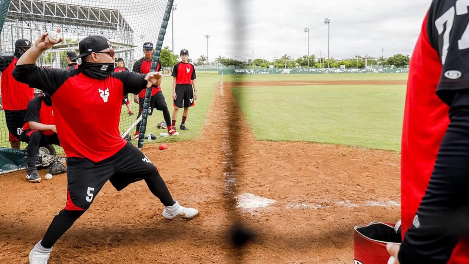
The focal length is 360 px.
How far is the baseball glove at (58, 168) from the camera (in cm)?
541.8
